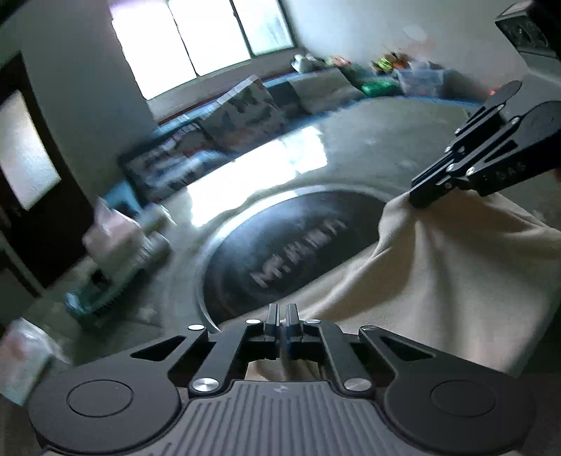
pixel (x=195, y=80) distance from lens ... 2.15 m
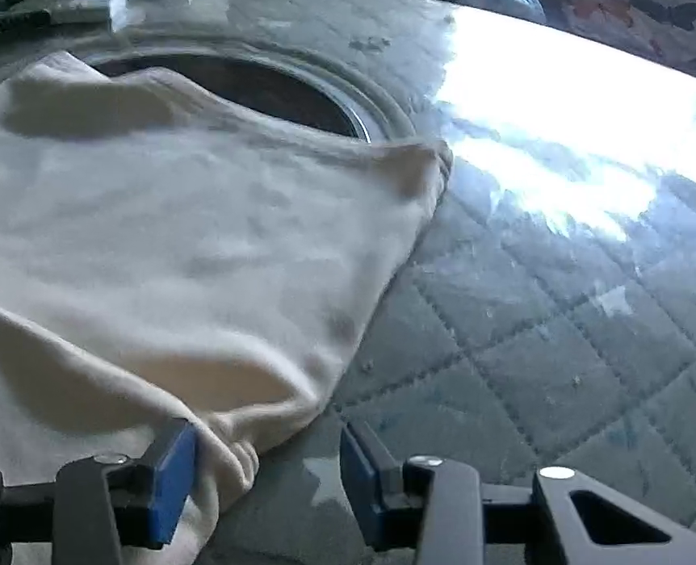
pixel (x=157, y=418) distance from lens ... 0.17 m
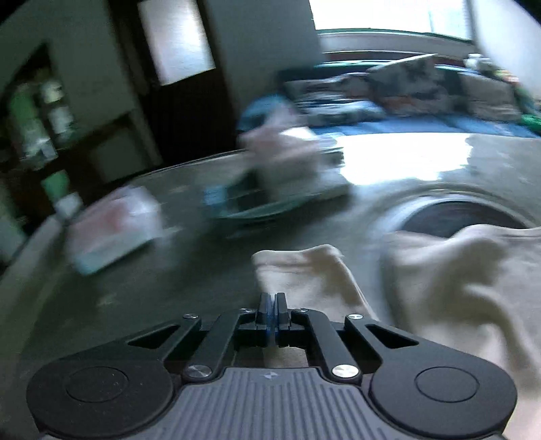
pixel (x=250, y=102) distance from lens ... 1.77 m
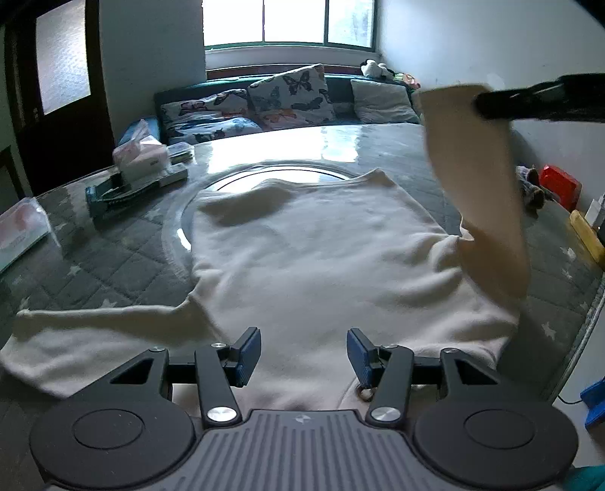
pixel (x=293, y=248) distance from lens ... 0.28 m
